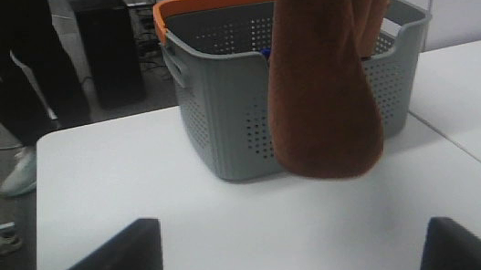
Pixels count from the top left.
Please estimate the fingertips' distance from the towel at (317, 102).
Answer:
Looks like 19.8 centimetres.
